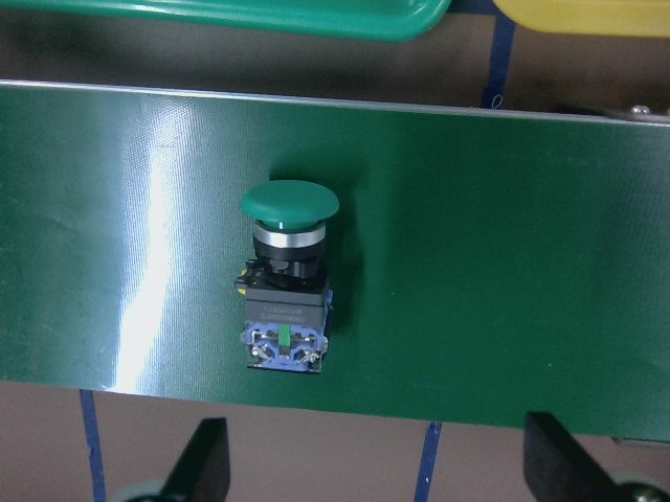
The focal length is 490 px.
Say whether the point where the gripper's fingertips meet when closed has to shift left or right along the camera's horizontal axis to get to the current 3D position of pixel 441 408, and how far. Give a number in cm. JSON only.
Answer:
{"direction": "right", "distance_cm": 4.0}

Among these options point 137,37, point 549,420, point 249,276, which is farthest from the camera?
point 137,37

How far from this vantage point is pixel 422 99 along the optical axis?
0.837 feet

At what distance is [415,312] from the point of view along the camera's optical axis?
22.4 centimetres

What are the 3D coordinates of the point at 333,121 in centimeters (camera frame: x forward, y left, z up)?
(19.6, 0.1, 5.2)

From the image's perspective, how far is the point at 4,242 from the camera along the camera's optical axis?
0.745ft

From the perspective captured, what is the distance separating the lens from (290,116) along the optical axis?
197mm

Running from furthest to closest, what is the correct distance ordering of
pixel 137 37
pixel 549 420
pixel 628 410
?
pixel 137 37, pixel 628 410, pixel 549 420

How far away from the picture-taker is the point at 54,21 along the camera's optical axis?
0.25 meters

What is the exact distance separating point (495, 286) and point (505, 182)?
1.84 inches

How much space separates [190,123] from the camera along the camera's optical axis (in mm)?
201

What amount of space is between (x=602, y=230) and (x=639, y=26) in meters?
0.09

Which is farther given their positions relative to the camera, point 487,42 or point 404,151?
point 487,42

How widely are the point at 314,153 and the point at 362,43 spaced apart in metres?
0.08

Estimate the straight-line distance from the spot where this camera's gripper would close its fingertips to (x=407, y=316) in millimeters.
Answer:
74

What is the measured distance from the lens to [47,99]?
0.661 ft

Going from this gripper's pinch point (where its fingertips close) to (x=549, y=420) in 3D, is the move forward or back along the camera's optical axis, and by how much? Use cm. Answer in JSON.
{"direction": "back", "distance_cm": 2.3}

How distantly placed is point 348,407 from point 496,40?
0.20 metres

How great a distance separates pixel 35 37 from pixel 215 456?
24.7 cm

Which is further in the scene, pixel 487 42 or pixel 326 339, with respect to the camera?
pixel 487 42

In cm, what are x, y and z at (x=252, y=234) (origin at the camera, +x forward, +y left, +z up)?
(19.6, 3.4, 0.7)

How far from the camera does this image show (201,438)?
0.13m

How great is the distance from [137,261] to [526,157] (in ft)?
0.58

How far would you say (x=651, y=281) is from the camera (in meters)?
0.21

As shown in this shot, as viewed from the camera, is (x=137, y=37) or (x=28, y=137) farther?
(x=137, y=37)

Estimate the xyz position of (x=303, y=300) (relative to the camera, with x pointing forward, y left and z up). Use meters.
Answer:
(0.191, 0.013, -0.019)

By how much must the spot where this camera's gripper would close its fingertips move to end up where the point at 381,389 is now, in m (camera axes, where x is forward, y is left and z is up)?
(0.080, -0.010, -0.011)
